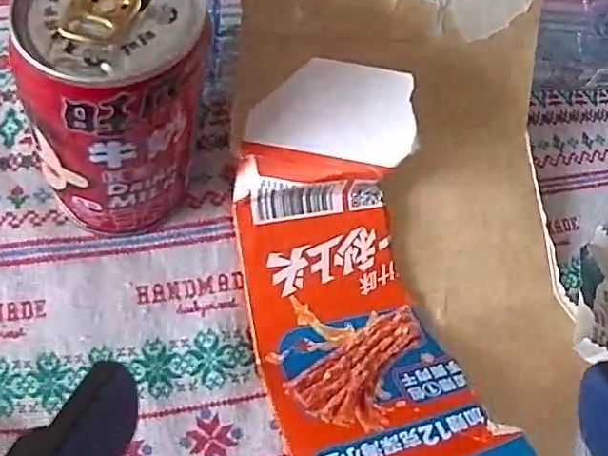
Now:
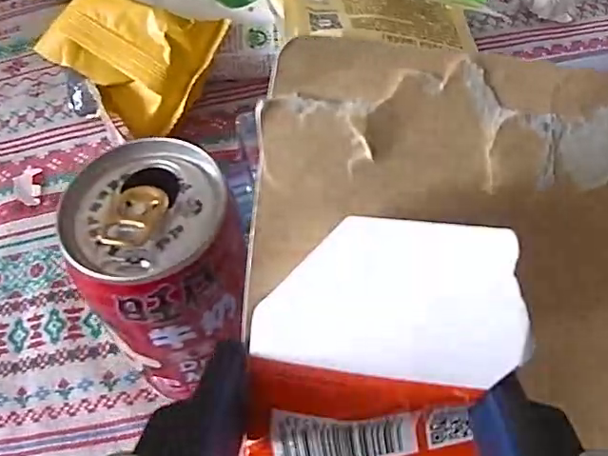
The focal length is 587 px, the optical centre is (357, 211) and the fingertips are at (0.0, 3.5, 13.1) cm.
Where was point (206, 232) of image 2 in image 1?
[180, 42]
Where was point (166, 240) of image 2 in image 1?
[132, 44]
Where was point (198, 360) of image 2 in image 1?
[130, 183]
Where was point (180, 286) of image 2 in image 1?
[141, 96]
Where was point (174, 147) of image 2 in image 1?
out of view
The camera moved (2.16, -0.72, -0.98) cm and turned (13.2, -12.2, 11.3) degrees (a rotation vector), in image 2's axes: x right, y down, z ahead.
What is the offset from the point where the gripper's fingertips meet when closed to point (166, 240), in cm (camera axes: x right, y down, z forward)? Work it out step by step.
Match in image 1: (132, 44)
Lens distortion: too large to triangulate
Depth ≈ 14.1 cm
Right of the camera ≈ -4.8 cm
Down from the camera ≈ 0.7 cm
Offset = (right, down, depth) - fingertips = (-4.8, 0.7, 14.1) - (0.0, 3.5, 13.1) = (-4.8, -2.8, 1.0) cm
Between the fingers? no
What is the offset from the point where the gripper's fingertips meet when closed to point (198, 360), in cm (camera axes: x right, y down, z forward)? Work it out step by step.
Match in image 1: (130, 183)
Lens distortion: significant, but it mostly cancels in the depth
Without the rotation = (130, 183) rotated by (-13.2, 12.2, -11.3) degrees = (273, 349)
Disparity in x = 273 - 198 = 75 px
Pixels from centre = 273 - 357 = -84 px
Depth = (focal length × move right - pixels from centre × move ahead) / disparity = (587 × 2.16 - (-84) × (-0.98)) / 75 = (1267.92 - 82.32) / 75 = 1185.6 / 75 = 15.8 cm
Right of the camera ≈ -4.5 cm
Down from the camera ≈ 4.3 cm
Offset = (right, down, depth) - fingertips = (-4.5, 4.3, 15.8) - (0.0, 3.5, 13.1) = (-4.5, 0.8, 2.7) cm
Between the fingers? no
